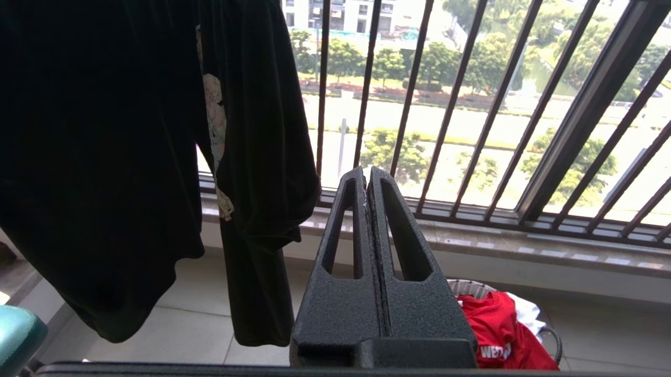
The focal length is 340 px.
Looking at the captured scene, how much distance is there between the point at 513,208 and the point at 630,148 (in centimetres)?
38.6

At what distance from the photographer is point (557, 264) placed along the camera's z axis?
3.949 feet

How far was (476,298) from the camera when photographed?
3.274ft

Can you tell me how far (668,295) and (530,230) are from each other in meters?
0.591

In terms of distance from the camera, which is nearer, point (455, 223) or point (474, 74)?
point (474, 74)

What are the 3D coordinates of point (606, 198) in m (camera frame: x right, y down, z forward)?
(0.935, 0.019, 1.157)

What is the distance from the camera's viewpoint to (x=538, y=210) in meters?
1.206

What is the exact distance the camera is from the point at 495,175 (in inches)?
45.38

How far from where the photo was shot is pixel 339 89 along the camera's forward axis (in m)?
0.988

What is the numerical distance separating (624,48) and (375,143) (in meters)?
0.680

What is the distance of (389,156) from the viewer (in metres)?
1.131

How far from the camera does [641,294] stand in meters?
1.271

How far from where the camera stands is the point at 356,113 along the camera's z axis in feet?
3.401

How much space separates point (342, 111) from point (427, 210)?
0.485m

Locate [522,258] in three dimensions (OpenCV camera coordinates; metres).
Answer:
(0.671, 0.233, 1.204)

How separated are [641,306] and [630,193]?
51.9 centimetres

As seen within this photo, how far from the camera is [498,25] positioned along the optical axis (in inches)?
32.87

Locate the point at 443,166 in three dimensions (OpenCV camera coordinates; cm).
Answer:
(36.7, -8.9, 114.5)

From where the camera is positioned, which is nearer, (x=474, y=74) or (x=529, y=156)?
(x=474, y=74)

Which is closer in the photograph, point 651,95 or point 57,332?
point 651,95

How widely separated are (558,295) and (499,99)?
87.6cm
